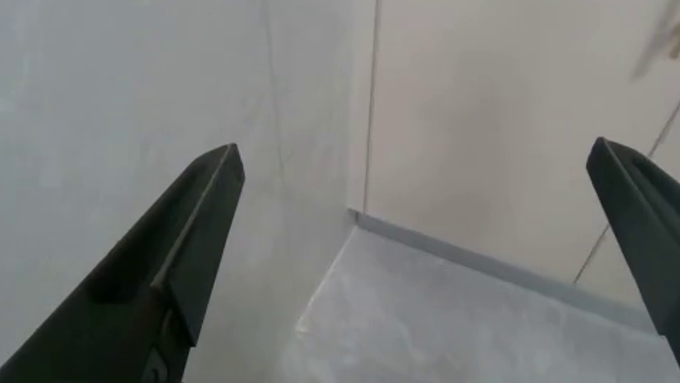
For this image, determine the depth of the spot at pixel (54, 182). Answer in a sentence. Relative to the camera, the spot at pixel (54, 182) sits at a depth of 30.6 cm.
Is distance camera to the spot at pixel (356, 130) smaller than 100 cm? yep
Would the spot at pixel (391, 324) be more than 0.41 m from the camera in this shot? yep
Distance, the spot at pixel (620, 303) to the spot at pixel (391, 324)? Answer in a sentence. Measured in 3D, the distance from the spot at pixel (620, 303) to the spot at pixel (391, 324) is 39.3 cm.
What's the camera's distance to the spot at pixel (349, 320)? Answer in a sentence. The distance from the camera to the spot at pixel (349, 320) is 85.8 cm.
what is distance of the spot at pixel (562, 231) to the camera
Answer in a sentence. The estimated depth of the spot at pixel (562, 231) from the camera is 69.9 cm.
